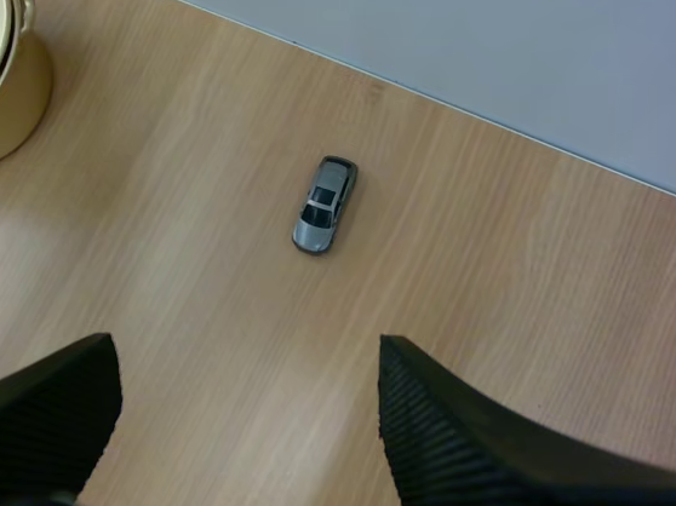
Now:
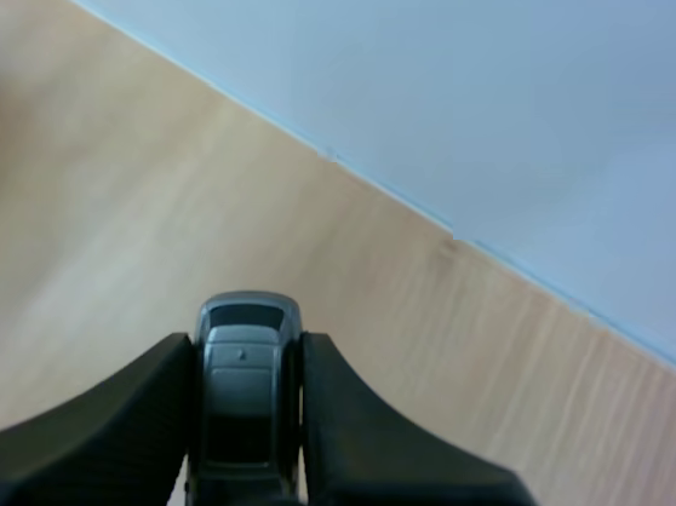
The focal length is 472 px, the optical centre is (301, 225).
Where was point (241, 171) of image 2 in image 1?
[240, 64]
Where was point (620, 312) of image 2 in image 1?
[479, 102]
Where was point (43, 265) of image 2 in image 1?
[132, 143]
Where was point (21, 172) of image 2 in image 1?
[105, 91]
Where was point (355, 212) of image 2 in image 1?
[315, 76]
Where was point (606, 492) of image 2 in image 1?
[480, 208]
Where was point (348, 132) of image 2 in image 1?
[299, 23]
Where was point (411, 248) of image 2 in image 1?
[353, 92]
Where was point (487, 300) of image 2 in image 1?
[403, 114]
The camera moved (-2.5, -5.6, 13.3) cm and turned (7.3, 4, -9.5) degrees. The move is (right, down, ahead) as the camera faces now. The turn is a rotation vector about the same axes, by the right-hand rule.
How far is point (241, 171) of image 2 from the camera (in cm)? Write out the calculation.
In image 1: (240, 64)
Lens distortion: small
With the camera's turn undone = (240, 64) rotated by (-7.3, -4, 9.5) degrees = (231, 117)
Shift in y = 117 − 171 = -54 px
Pixels from centre = 117 − 225 = -108 px
Depth = (focal length × move down − pixels from centre × move ahead) / shift = (472 × (-5.6) − (-108) × 13.3) / (-54) = (-2643.2 − (-1436.4)) / (-54) = -1206.8 / (-54) = 22.3 cm
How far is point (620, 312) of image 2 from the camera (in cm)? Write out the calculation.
In image 1: (479, 102)
Lens distortion: small
With the camera's turn undone = (479, 102) rotated by (-7.3, -4, 9.5) degrees = (451, 193)
Shift in x = 451 − 620 = -169 px
Pixels from centre = 451 − 301 = 150 px
Depth = (focal length × move right − pixels from centre × move ahead) / shift = (472 × (-2.5) − 150 × 13.3) / (-169) = (-1180 − 1995) / (-169) = -3175 / (-169) = 18.8 cm
